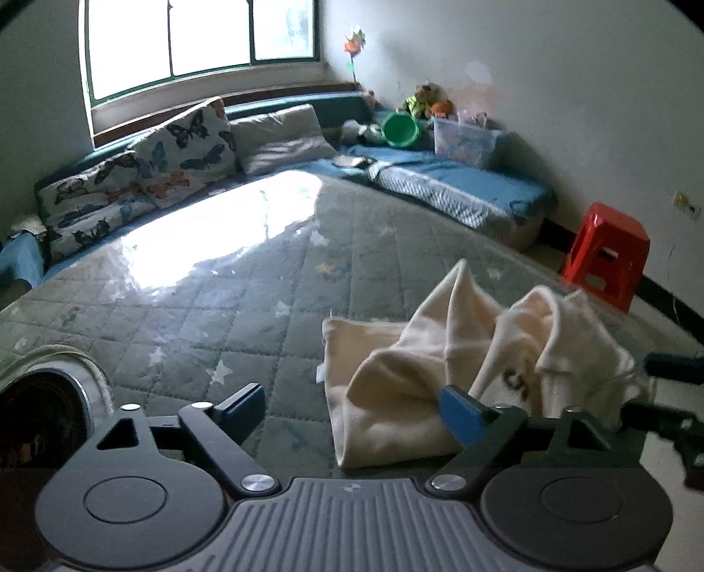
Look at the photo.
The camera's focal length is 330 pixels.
In the comparison between the green bucket seen at (x=399, y=128) and the cream garment seen at (x=461, y=352), the closer to the camera is the cream garment.
The image puts point (x=175, y=97) at a depth of 1.81 metres.
The distance between the lens and point (x=485, y=66) is 1.46 metres.
The 3D distance between point (x=485, y=66) and the green bucket seen at (x=399, y=128) comes to 0.73 metres.
Measured from the camera, the farther of point (x=368, y=306) and point (x=300, y=75) is point (x=300, y=75).
The estimated depth of point (x=281, y=50) from the camera is 2.20 metres.
As the crow flies, point (x=300, y=75) to the cream garment seen at (x=461, y=352) is 3.07 metres.
From the lens, point (x=186, y=259) is about 0.37 metres away.
